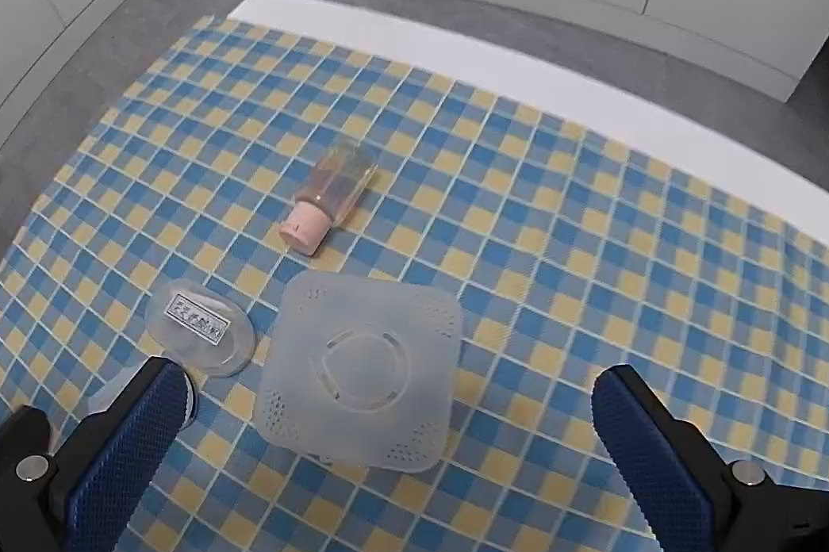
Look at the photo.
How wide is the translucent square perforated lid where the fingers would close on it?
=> 79 millimetres
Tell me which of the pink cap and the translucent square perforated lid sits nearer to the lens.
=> the translucent square perforated lid
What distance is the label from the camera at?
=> 213 millimetres
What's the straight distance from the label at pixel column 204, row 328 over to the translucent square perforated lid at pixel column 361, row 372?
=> 79 millimetres
